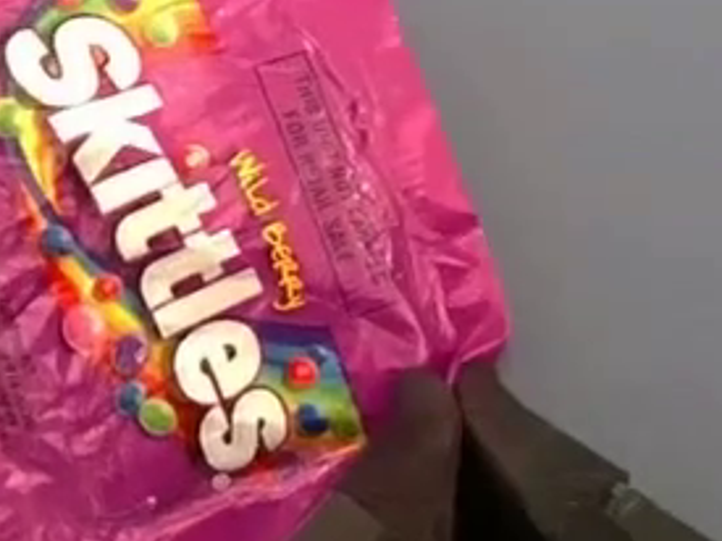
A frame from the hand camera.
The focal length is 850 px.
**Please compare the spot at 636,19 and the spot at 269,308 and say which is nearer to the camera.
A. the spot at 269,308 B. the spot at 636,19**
A

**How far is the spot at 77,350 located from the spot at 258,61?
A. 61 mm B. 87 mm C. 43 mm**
C

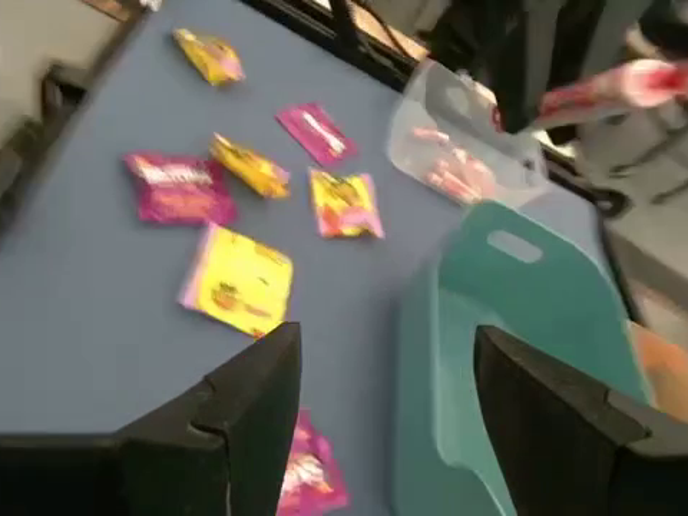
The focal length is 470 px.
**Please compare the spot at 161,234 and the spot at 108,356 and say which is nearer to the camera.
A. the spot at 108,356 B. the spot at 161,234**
A

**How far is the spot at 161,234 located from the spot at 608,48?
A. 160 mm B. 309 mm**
B

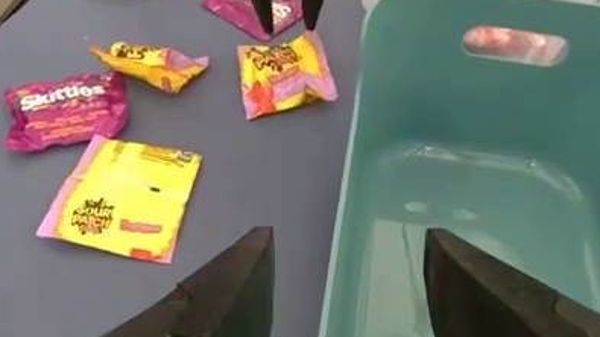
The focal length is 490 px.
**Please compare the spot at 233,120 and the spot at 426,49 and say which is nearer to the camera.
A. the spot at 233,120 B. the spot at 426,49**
B

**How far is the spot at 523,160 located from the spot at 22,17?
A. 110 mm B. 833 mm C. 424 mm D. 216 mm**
C

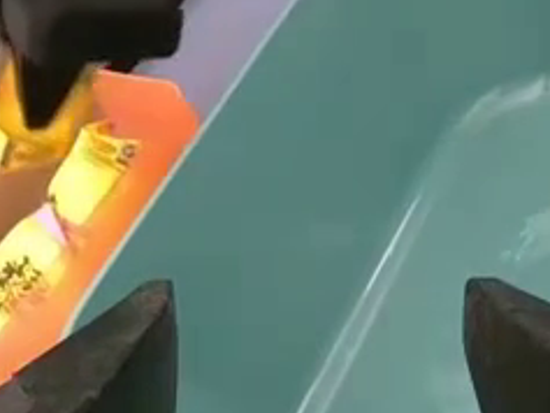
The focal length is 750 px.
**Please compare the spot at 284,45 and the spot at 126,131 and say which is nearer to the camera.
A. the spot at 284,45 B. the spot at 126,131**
A

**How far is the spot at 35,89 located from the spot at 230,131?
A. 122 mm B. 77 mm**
A

